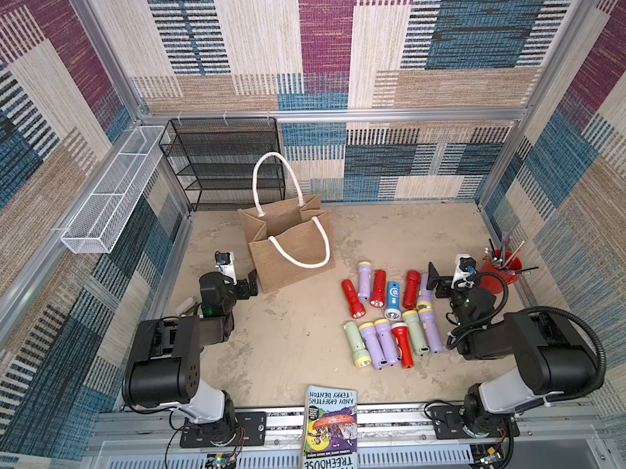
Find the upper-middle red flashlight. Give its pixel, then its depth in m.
(377, 300), 0.943 m
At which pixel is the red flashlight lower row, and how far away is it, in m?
(400, 330), 0.871 m
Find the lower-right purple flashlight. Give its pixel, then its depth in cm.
(383, 327), 87.3 cm
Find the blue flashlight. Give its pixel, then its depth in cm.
(393, 313), 91.2 cm
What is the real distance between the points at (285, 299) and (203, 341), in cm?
40.1
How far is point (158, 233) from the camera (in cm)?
107.6
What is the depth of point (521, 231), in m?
1.037
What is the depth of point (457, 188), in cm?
123.4
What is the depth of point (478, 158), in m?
1.121
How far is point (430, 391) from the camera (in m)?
0.809
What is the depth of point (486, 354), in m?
0.653
